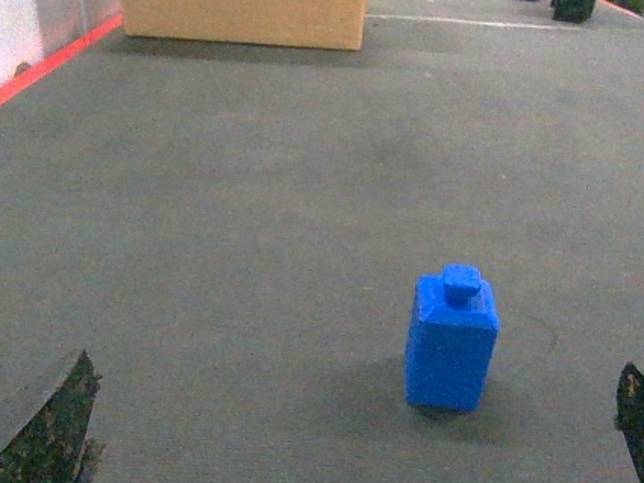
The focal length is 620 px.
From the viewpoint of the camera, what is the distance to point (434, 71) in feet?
3.521

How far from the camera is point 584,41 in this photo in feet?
4.473

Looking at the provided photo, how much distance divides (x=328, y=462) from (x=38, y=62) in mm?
949

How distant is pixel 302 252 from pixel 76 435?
45.2 centimetres

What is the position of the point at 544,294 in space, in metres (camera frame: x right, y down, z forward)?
(0.181, 0.043, 0.502)

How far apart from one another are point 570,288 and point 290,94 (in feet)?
1.805

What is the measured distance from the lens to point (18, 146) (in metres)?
0.720

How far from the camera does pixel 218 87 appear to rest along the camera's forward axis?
3.107 ft

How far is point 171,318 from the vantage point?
0.454 meters

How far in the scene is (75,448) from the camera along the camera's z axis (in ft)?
0.296

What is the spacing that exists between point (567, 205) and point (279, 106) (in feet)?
1.378

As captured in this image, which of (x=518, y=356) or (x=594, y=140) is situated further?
(x=594, y=140)

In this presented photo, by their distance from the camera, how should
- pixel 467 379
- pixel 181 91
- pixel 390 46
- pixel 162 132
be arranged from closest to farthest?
1. pixel 467 379
2. pixel 162 132
3. pixel 181 91
4. pixel 390 46

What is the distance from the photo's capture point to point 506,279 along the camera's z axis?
52.0 cm

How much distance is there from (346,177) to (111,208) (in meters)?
0.252

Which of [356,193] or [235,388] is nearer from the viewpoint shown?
[235,388]

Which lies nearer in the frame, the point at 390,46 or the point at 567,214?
the point at 567,214

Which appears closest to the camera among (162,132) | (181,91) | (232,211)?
(232,211)

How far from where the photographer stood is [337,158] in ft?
2.394

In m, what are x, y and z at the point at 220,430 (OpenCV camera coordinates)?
(-0.061, 0.114, 0.366)

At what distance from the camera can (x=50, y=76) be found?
95.5cm

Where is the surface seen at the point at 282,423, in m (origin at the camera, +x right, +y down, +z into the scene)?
(-0.024, 0.111, 0.372)

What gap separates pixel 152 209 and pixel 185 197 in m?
0.040
